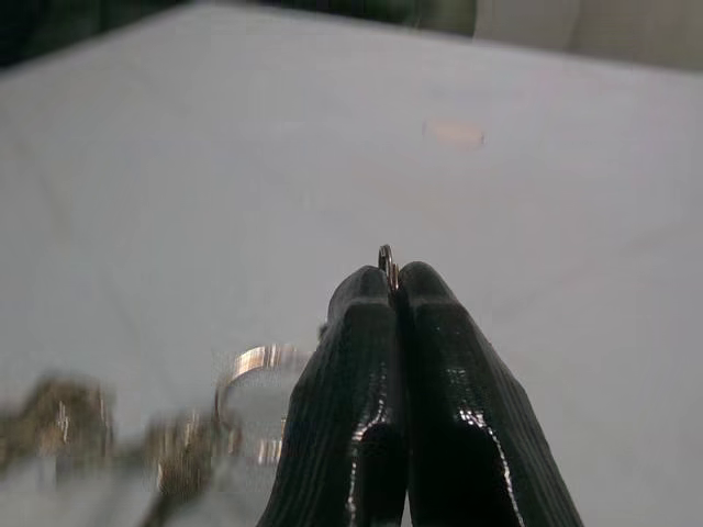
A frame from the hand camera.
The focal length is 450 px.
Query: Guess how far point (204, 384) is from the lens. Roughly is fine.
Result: 15 cm
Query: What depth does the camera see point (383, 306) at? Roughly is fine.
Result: 7 cm
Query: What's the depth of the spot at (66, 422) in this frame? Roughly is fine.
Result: 13 cm
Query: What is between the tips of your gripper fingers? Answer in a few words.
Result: a small metal loop
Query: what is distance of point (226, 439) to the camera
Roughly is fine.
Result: 13 cm
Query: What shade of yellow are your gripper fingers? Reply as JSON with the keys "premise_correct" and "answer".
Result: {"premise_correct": false, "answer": "My gripper fingers are black, not yellow."}
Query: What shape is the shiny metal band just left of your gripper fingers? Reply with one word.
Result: Circular
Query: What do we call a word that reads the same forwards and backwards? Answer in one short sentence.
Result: It is called a palindrome.
